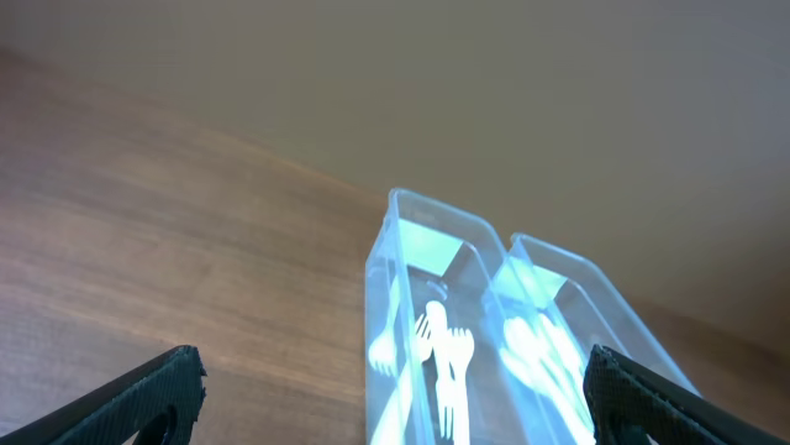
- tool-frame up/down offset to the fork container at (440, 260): 186mm down
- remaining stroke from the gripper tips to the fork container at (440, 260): 355mm
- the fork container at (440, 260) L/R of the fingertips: right
